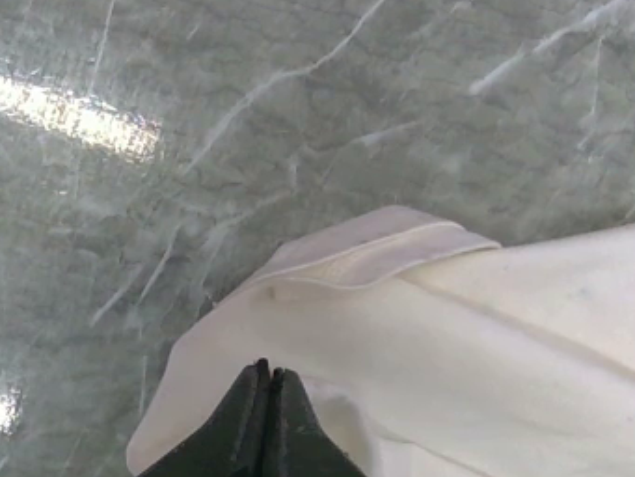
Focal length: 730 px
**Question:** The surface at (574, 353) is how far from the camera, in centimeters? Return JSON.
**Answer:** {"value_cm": 24.5}

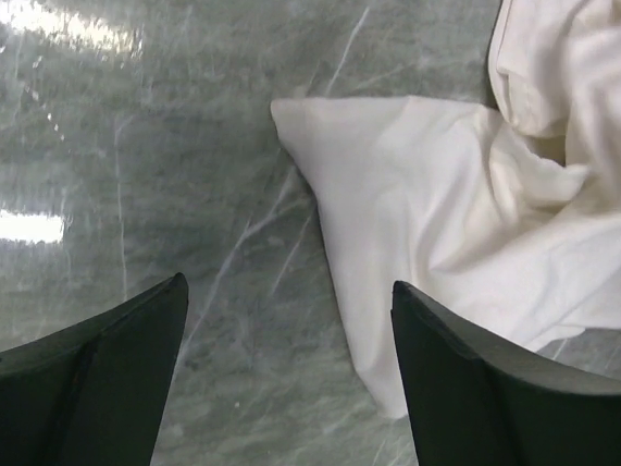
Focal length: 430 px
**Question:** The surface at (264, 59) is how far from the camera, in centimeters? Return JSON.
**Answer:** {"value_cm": 19.3}

